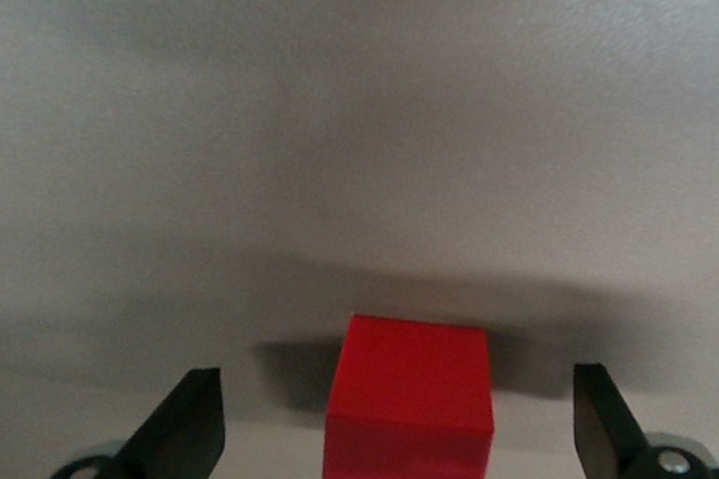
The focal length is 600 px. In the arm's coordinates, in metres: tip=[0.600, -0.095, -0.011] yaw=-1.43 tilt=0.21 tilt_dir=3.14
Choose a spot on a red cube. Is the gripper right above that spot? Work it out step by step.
Red cube: pixel (411, 419)
Going straight down, the gripper lands at: (398, 376)
Error right in the image ≈ 0.006 m
Error up in the image ≈ 0.014 m, ignoring height (the point only appears below the landing spot because of the viewpoint)
Image right, in the arm's axes = (cos(yaw), sin(yaw)) = (cos(-1.43), sin(-1.43)) = (0.140, -0.990)
Image up, in the arm's axes = (-sin(yaw), cos(yaw)) = (0.990, 0.140)
Move = error right × image right + error up × image up = 0.006 × (0.140, -0.990) + 0.014 × (0.990, 0.140) = (0.015, -0.004) m
New position = tip + move = (0.600, -0.095) + (0.015, -0.004) = (0.615, -0.099) m
Length of the move = √(0.015² + (-0.004)²) = 0.016 m
Lined up (within 0.02 m)? 0.016 < 0.02, so yes
